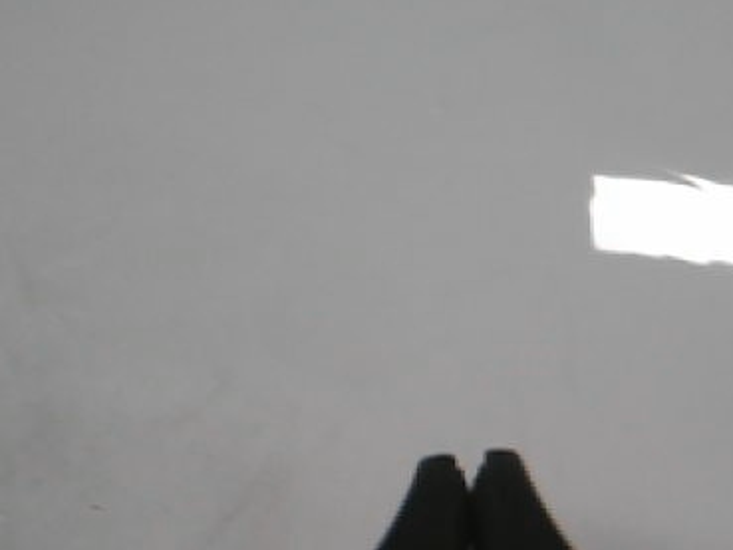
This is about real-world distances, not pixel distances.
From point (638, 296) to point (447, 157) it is 7 centimeters.
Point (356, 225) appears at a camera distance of 28 centimeters.
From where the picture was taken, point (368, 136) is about 29 centimeters away.
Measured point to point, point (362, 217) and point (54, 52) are 14 centimeters apart.
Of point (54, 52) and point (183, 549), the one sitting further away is point (54, 52).
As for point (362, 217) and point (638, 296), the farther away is point (362, 217).
